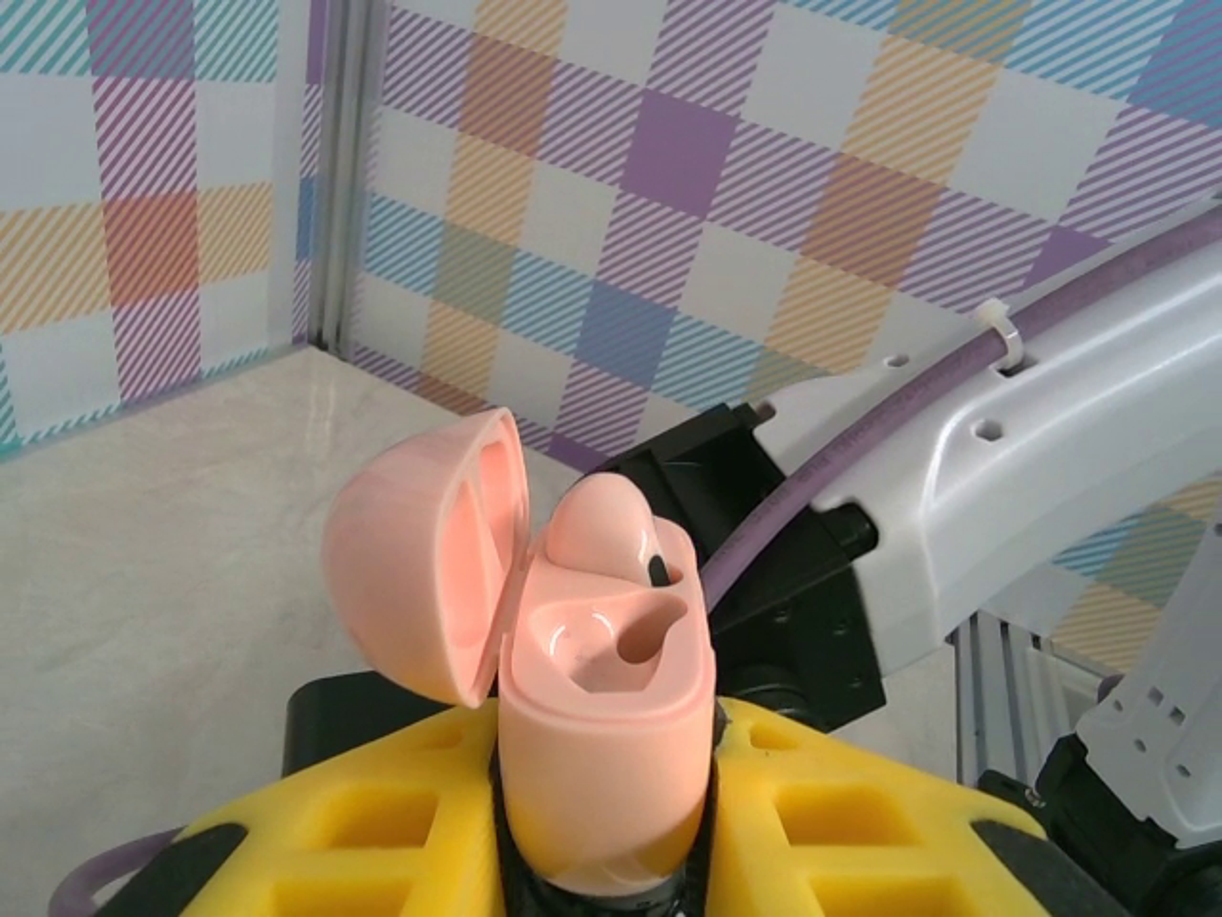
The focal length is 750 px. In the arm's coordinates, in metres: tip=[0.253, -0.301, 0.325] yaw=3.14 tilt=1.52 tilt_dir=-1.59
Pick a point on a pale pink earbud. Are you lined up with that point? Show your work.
Pale pink earbud: pixel (600, 530)
Where the gripper would land if lowered vertically: (606, 744)
Error right in the image: about -0.007 m
Error up in the image: about 0.005 m
Image right, in the arm's axes = (cos(yaw), sin(yaw)) = (cos(3.14), sin(3.14)) = (-1.000, 0.002)
Image up, in the arm's axes = (-sin(yaw), cos(yaw)) = (-0.002, -1.000)
Move = error right * image right + error up * image up = -0.007 * (-1.000, 0.002) + 0.005 * (-0.002, -1.000) = (0.007, -0.005) m
Target = tip + move = (0.253, -0.301) + (0.007, -0.005) = (0.260, -0.306) m
Distance to move = sqrt(0.007^2 + (-0.005)^2) = 0.009 m
Lined up (within 0.02 m)? 0.009 < 0.02, so yes
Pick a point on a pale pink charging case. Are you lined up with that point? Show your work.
Pale pink charging case: pixel (443, 593)
Where the gripper would land if lowered vertically: (606, 744)
Error right in the image: about -0.022 m
Error up in the image: about -0.013 m, after correcting for the viewing angle (in raw pixels, the point is above the landing spot)
Image right, in the arm's axes = (cos(yaw), sin(yaw)) = (cos(3.14), sin(3.14)) = (-1.000, 0.002)
Image up, in the arm's axes = (-sin(yaw), cos(yaw)) = (-0.002, -1.000)
Move = error right * image right + error up * image up = -0.022 * (-1.000, 0.002) + (-0.013) * (-0.002, -1.000) = (0.022, 0.013) m
Target = tip + move = (0.253, -0.301) + (0.022, 0.013) = (0.275, -0.288) m
Distance to move = sqrt(0.022^2 + 0.013^2) = 0.026 m
Lined up (within 0.02 m)? 0.026 >= 0.02, so no
